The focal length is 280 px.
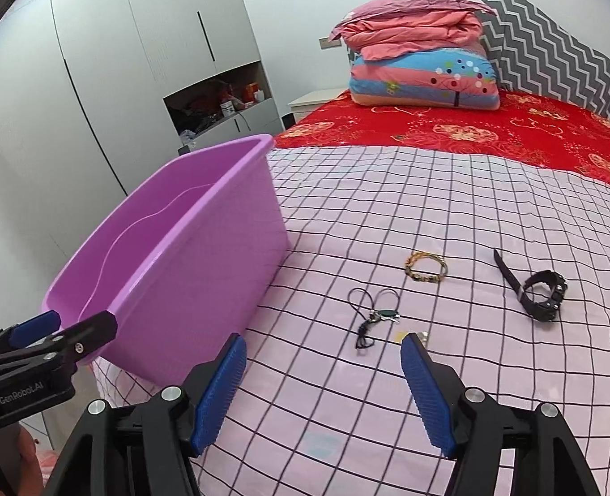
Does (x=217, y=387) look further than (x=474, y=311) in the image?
No

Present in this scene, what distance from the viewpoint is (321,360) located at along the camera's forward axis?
29.9cm

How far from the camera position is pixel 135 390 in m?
0.32

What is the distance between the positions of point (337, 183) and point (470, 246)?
1.054ft

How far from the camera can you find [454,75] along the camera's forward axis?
2.553ft

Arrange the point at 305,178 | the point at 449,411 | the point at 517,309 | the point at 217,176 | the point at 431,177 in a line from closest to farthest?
the point at 449,411 < the point at 517,309 < the point at 217,176 < the point at 431,177 < the point at 305,178

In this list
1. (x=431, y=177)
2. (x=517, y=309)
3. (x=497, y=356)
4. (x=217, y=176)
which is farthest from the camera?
(x=431, y=177)

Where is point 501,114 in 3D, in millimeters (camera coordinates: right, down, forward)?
(800, -590, 831)

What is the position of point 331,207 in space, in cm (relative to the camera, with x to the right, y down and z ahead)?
(5.0, -7.8, 52.0)

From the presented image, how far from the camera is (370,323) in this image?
1.047 feet

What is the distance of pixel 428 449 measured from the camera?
0.624 ft

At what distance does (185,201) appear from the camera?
0.49 meters

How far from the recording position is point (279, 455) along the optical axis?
0.741ft

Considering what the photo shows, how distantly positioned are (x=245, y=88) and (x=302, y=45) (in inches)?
26.49

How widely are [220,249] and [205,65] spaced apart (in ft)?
6.42

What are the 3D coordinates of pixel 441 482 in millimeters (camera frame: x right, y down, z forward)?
(123, 213, 159)

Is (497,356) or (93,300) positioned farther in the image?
(93,300)

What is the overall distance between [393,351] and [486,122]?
3.105ft

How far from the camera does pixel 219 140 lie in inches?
74.23

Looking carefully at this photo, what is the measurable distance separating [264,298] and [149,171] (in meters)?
1.52

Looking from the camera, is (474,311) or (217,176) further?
(217,176)

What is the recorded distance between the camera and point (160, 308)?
0.725 feet

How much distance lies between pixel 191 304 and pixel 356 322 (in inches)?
7.70
